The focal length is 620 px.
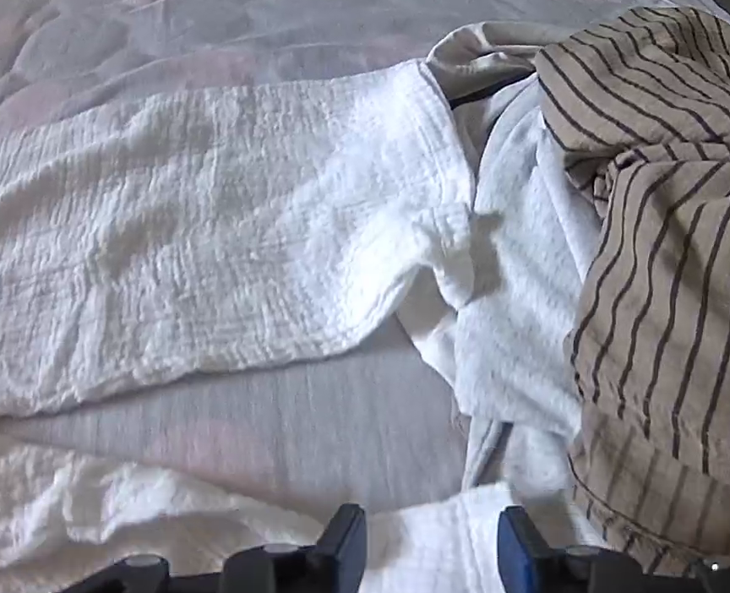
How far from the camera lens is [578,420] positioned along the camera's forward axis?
0.768 ft

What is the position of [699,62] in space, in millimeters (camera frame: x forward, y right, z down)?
(288, 172, -130)

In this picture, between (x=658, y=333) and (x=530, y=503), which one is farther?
(x=530, y=503)

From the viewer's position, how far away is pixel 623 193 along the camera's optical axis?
23.4 cm

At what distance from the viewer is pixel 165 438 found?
0.278 metres

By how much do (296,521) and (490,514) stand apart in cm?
8.3

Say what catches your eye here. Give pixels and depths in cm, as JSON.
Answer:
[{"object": "white crinkled garment", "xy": [108, 250], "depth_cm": 34.6}, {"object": "pale grey garment", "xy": [522, 275], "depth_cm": 27.8}]

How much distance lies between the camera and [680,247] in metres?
0.212

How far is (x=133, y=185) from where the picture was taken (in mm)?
382

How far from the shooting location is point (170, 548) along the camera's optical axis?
0.245m

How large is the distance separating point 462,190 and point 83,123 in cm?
28.5

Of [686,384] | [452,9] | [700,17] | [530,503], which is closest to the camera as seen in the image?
[686,384]

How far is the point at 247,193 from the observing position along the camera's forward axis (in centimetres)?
38.2

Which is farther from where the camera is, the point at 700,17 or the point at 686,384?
the point at 700,17

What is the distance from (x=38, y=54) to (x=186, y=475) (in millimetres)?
435

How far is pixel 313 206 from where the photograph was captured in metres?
0.368

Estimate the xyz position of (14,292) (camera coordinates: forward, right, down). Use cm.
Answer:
(33.1, -20.5, -0.8)

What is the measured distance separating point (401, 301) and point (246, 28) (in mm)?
318
